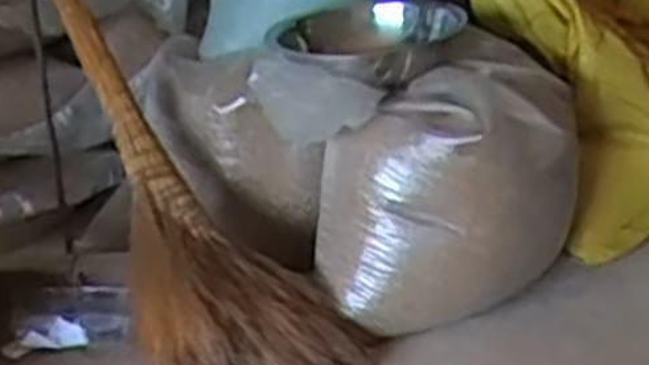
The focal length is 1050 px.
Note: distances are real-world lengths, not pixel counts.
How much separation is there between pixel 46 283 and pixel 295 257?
1.159 ft

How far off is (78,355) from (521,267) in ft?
2.03

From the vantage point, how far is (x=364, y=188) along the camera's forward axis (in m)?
1.39

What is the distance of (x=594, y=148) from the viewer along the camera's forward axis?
159.3cm

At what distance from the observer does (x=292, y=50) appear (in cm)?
141.1

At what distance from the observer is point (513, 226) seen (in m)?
1.45

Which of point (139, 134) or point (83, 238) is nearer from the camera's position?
point (139, 134)

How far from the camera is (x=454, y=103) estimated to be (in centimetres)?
138.8

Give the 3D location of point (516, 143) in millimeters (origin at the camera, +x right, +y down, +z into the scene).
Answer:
(255, -52, 1388)

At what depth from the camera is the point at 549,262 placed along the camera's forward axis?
1.56 m

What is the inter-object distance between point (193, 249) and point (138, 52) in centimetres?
42.6

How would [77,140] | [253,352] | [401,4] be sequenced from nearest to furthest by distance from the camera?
[253,352] < [401,4] < [77,140]

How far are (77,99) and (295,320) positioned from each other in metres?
0.54

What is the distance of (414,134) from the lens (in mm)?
1347

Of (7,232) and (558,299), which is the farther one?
(7,232)

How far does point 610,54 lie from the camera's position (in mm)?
1579

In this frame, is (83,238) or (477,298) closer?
(477,298)

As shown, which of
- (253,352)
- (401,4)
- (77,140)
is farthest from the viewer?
(77,140)

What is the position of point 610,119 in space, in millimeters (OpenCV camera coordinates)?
(448, -98, 1628)

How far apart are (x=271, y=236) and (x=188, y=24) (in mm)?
381

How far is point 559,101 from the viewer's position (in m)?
1.44

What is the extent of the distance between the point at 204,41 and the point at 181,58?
0.234 ft

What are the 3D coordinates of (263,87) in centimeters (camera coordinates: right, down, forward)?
(-8.1, -12.6, 141.3)
